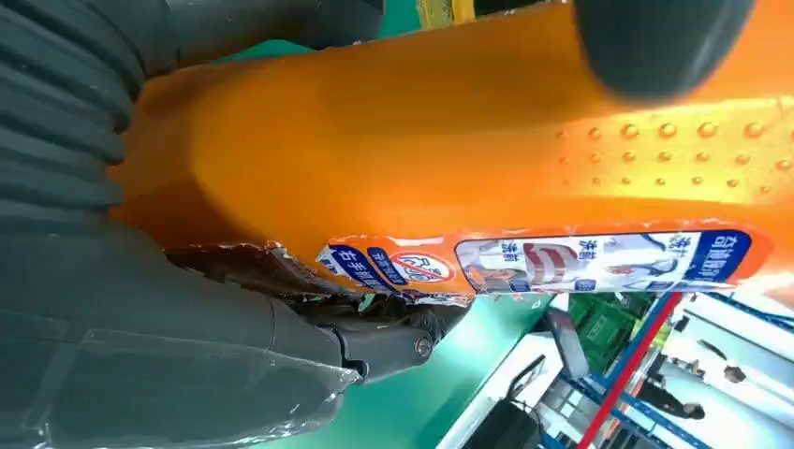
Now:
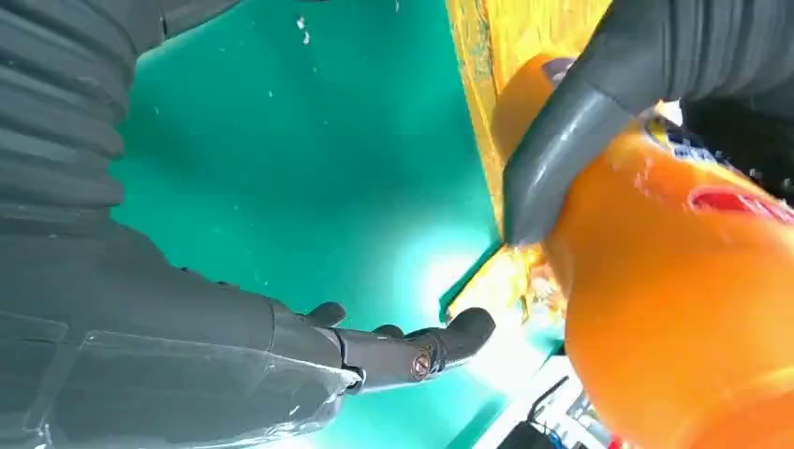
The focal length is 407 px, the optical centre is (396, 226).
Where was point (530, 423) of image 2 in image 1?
[509, 401]
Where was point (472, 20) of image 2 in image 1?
out of view
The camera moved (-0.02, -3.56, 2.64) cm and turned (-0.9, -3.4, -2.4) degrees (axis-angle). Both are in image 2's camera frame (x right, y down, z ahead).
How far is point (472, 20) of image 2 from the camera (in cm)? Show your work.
In image 1: out of view, so can't triangulate
Depth ≈ 28.9 cm
